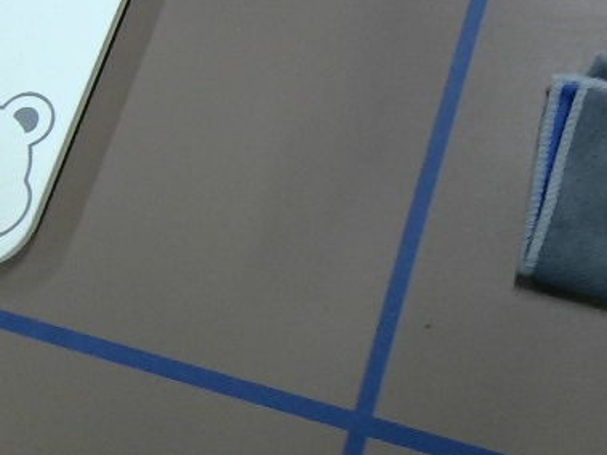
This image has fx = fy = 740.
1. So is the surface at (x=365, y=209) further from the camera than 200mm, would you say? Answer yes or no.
yes
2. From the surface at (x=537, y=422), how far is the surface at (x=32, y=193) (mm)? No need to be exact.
306
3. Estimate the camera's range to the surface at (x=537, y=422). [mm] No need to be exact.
360
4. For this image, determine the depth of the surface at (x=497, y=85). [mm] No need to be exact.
413
